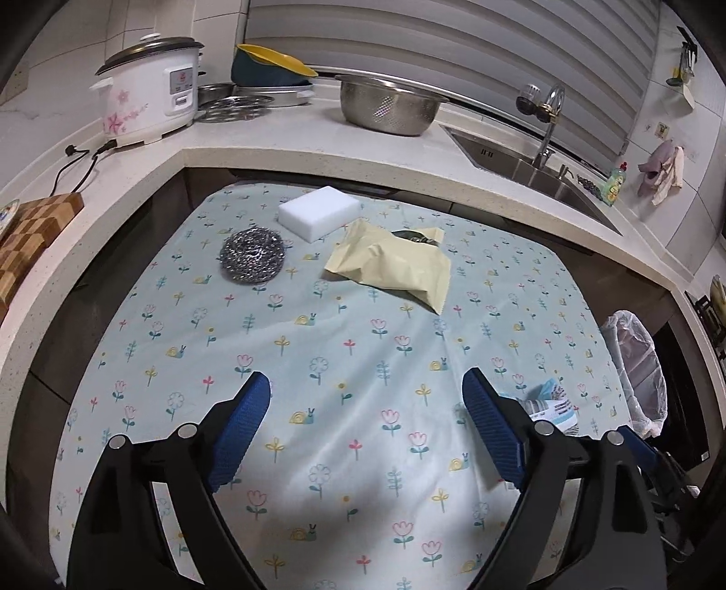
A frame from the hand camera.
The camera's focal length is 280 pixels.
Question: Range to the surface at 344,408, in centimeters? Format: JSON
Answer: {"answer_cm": 21.5}

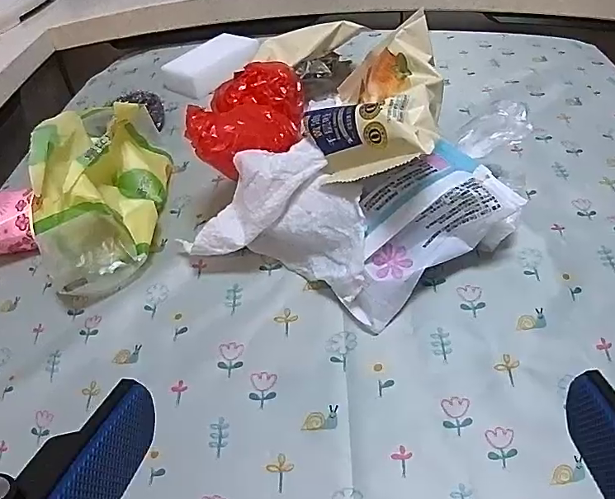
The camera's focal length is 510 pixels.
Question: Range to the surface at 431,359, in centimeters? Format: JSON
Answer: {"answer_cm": 28.0}

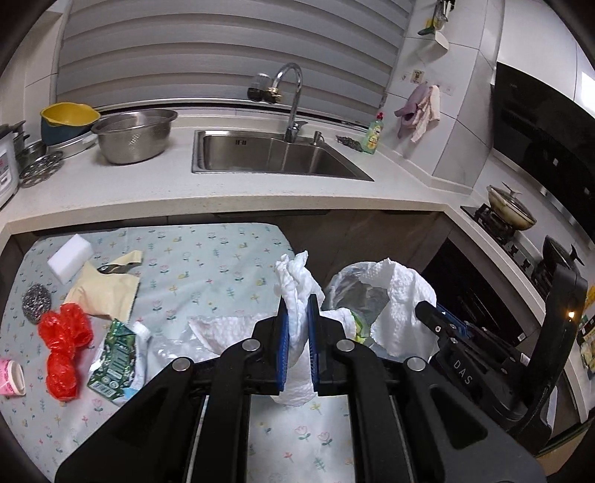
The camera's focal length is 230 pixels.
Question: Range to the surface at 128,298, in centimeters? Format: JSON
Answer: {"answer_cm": 27.2}

